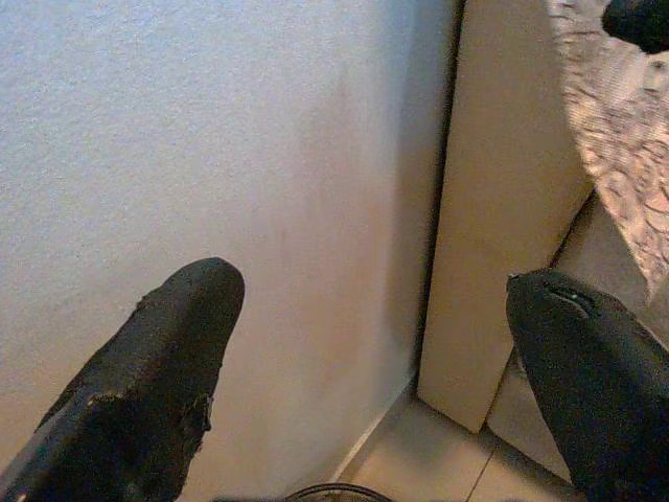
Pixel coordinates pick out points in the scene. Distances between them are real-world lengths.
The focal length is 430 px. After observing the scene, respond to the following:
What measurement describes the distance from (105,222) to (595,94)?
0.308 meters

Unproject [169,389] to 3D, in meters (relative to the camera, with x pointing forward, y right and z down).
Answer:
(0.066, -0.026, 0.021)

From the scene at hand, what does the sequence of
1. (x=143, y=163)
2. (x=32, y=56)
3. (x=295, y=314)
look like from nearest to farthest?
(x=32, y=56) → (x=143, y=163) → (x=295, y=314)

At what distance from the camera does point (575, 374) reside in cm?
7.4

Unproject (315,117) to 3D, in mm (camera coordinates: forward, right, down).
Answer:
(290, -15, -90)

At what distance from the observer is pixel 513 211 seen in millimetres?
455

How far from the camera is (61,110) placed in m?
0.167

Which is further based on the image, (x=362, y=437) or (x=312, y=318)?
(x=362, y=437)

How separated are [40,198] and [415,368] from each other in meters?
0.749

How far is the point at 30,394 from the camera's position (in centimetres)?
20.9

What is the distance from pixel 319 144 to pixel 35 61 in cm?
18.0

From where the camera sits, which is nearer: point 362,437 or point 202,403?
point 202,403

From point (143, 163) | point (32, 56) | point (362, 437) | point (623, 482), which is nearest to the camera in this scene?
point (623, 482)

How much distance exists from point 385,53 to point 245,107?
13.6 centimetres

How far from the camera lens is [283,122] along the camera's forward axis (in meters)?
0.269

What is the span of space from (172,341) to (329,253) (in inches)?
12.61

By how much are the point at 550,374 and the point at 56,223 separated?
0.640 feet

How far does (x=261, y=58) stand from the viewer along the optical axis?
23.2 centimetres

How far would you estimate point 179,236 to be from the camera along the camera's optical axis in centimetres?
24.0

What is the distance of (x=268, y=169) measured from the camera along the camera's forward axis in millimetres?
276

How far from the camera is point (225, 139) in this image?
238 millimetres

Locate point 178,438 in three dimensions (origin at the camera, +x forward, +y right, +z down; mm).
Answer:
(69, -26, 31)

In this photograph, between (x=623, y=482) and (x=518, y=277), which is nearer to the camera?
(x=623, y=482)
